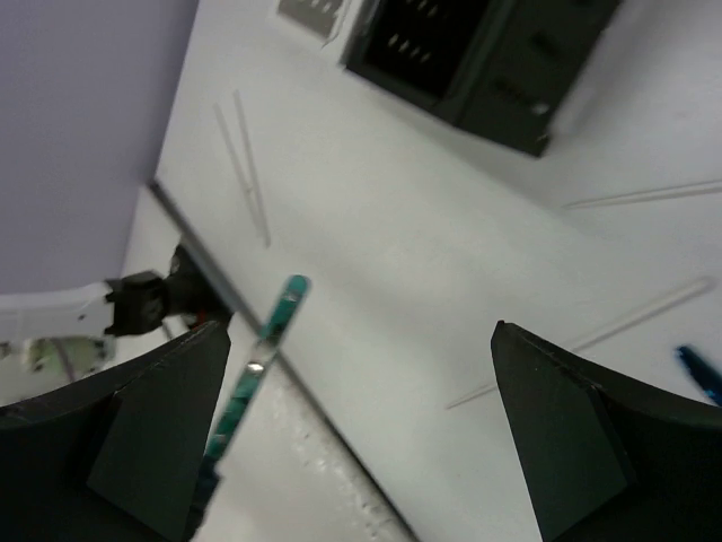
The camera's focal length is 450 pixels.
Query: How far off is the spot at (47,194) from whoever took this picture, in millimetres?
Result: around 770 mm
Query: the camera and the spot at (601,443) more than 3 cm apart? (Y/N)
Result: Y
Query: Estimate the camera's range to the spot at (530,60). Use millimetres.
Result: around 264 mm
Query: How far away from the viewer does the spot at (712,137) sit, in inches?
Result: around 10.9 in
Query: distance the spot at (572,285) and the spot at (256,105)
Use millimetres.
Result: around 464 mm
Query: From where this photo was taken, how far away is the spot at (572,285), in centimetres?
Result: around 33.6 cm
